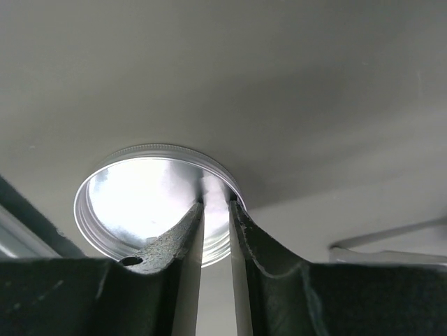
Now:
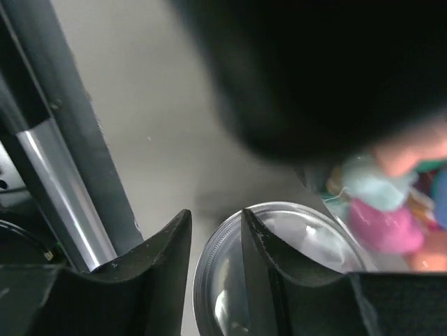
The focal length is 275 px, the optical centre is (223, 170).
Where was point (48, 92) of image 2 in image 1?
out of view
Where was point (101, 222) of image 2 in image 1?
[30, 235]
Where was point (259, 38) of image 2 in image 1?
moved
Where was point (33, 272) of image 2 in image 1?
on the gripper
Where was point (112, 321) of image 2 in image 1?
on the gripper
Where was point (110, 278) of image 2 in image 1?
on the gripper
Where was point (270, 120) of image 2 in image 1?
moved
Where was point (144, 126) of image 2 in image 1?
[20, 134]
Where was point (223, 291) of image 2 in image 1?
hidden
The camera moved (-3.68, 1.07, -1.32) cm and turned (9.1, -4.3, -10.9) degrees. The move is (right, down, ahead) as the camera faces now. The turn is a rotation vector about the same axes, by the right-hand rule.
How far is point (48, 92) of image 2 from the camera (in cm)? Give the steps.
Same point in image 1: out of view, so can't triangulate
Estimated depth ≈ 15.4 cm
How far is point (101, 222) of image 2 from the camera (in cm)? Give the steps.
Same point in image 1: (30, 235)
Lens distortion: small
Without the rotation = (30, 235) rotated by (-9.1, 4.3, 10.9) degrees = (40, 242)
Parallax in x = 40 - 101 = -61 px
Pixels from centre = 40 - 223 = -183 px
Depth = (focal length * move right - pixels from centre * move ahead) / parallax = (275 * (-3.68) - (-183) * (-1.32)) / (-61) = (-1012 - 241.56) / (-61) = -1253.56 / (-61) = 20.6 cm
